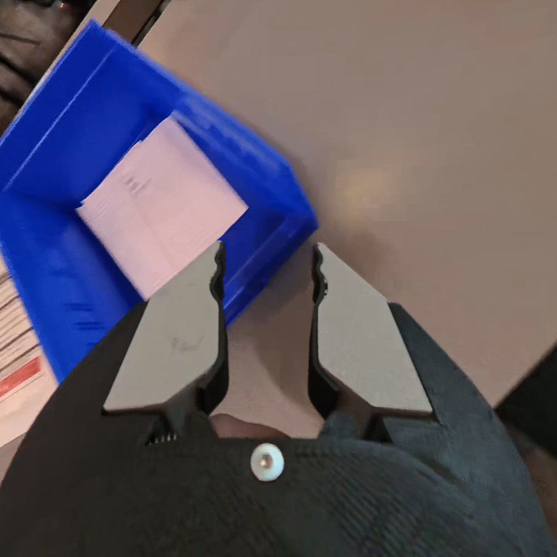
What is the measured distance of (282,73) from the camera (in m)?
0.298

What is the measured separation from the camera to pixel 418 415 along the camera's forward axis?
6.4 centimetres

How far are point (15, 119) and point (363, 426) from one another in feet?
1.306

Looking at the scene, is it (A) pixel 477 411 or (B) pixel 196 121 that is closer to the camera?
(A) pixel 477 411

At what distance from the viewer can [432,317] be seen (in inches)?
8.41

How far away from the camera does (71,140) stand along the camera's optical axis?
0.983 ft

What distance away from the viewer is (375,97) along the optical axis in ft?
0.847

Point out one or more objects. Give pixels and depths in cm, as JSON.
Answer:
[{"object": "notepad", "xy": [161, 204], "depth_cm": 31.4}, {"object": "bin", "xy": [58, 279], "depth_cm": 25.5}]

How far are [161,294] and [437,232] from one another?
0.213m

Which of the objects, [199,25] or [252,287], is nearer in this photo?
[252,287]

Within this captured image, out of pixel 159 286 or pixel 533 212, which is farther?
pixel 159 286

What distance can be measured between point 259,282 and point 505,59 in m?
0.272

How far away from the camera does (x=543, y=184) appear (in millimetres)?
205

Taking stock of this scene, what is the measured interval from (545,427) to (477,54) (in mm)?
395

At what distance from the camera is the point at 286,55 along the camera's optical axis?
300mm

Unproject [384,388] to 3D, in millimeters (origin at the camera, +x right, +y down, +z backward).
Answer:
(25, 26, -68)

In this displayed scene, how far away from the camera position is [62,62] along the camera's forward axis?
0.258 m

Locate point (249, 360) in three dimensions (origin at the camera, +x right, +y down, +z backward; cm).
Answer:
(-2.8, 7.5, -25.4)
